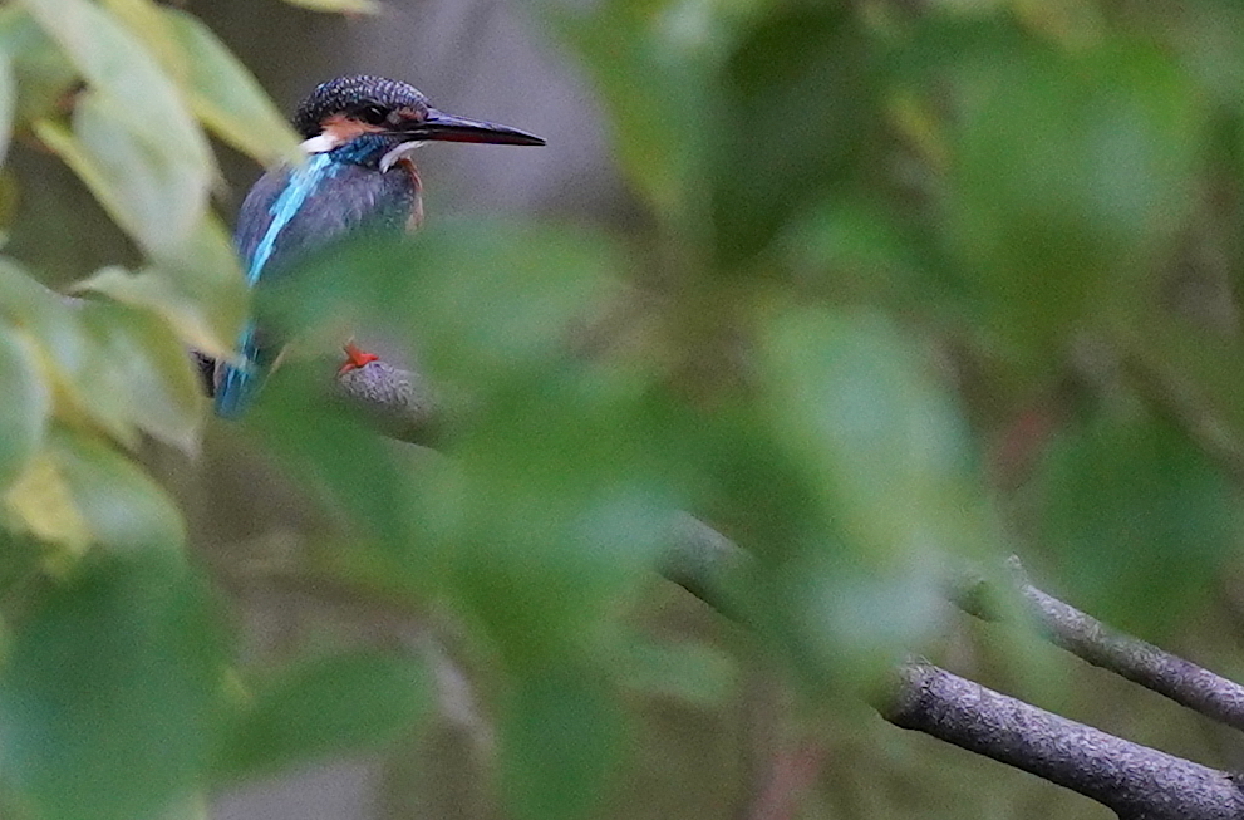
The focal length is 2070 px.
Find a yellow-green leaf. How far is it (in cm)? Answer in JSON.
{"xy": [131, 175], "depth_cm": 38.0}
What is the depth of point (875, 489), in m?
0.287
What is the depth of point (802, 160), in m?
0.293
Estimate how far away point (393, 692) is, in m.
0.307
